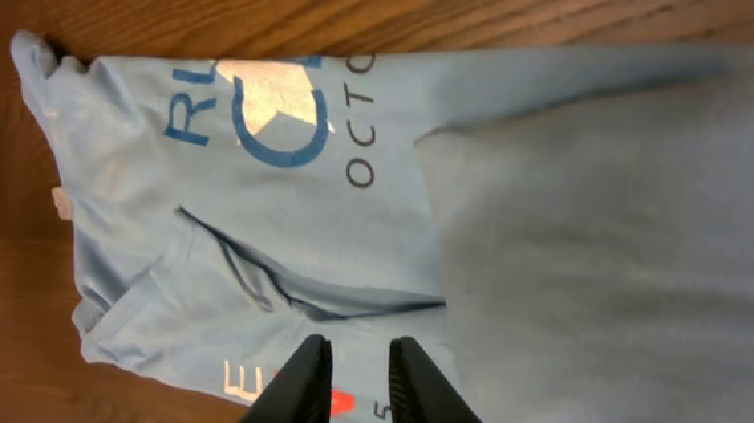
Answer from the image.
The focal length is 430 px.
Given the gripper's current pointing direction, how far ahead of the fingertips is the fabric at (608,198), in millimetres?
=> 67 millimetres.
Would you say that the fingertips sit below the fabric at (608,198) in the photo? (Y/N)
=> Y.
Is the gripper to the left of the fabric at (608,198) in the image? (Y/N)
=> Y.
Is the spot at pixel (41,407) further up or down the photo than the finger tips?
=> Down.
